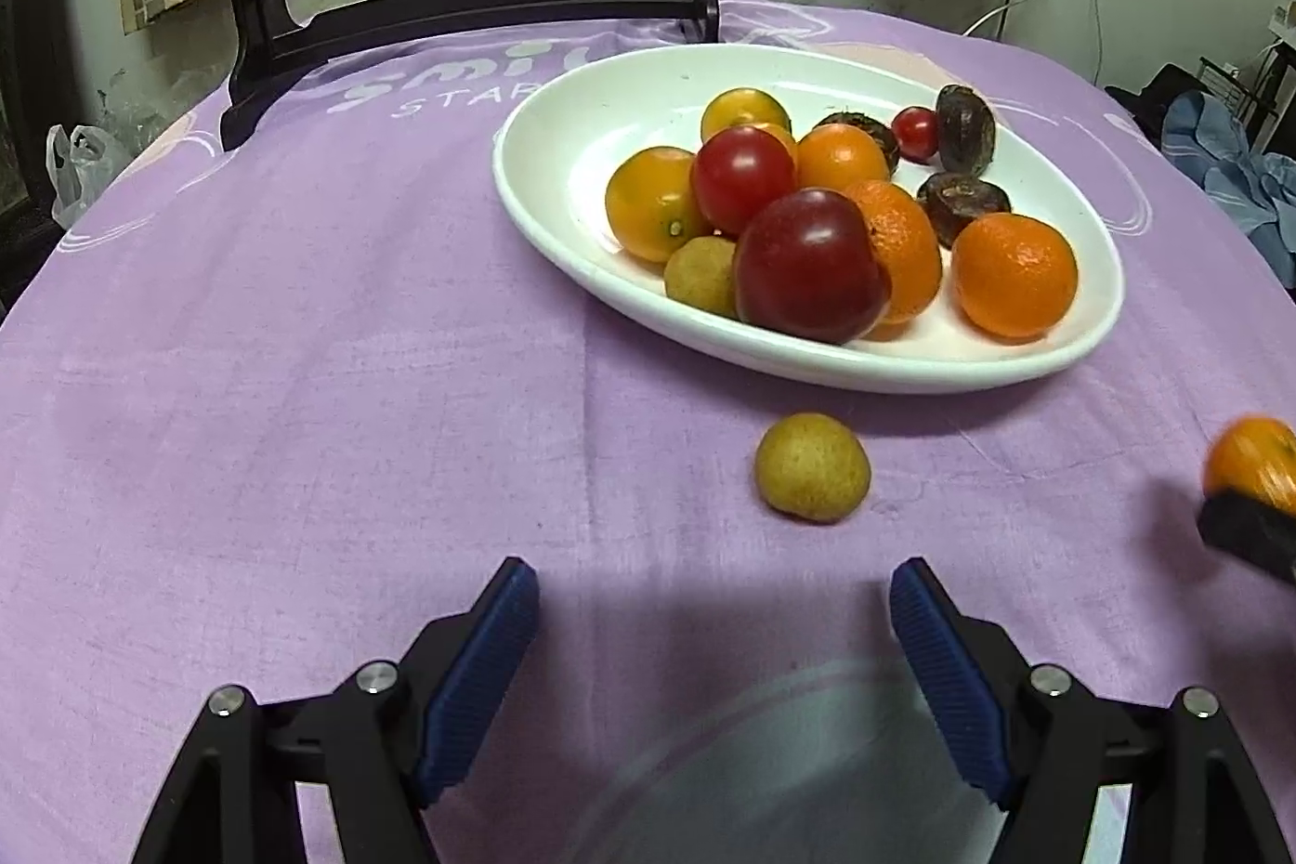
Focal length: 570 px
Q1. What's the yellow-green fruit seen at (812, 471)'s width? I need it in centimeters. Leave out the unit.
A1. 2.8

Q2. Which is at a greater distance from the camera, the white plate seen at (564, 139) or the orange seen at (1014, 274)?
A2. white plate

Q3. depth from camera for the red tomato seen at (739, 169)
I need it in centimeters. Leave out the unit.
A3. 13.7

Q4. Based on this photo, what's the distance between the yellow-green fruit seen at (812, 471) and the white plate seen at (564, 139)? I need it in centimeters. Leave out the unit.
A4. 17.9

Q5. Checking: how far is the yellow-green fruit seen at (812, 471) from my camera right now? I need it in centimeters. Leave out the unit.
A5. 12.6

